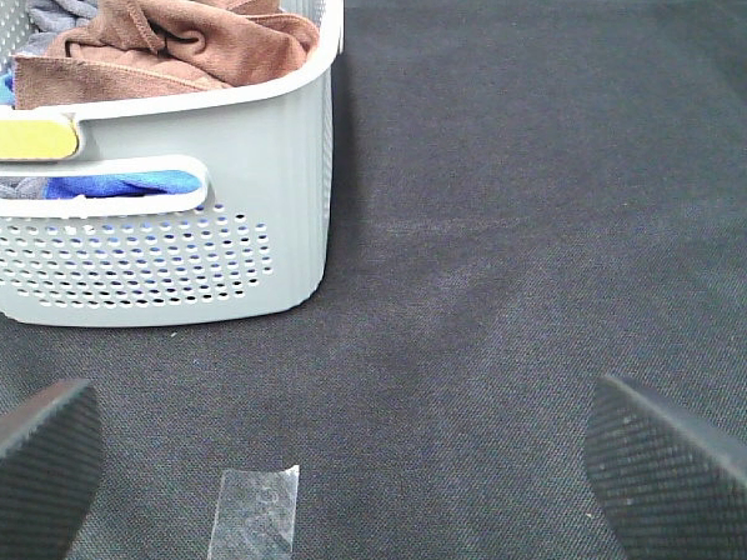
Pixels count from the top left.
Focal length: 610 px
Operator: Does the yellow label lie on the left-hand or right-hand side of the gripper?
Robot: I'm going with left.
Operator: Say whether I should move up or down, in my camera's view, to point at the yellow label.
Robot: Camera frame says up.
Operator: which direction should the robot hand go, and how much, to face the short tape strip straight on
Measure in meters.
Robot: Adjust 0.05 m to the left and 0.18 m down.
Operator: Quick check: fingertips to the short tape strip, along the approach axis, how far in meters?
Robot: The short tape strip: 0.17 m.
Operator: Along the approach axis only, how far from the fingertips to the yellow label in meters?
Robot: Roughly 0.17 m ahead of the tips.
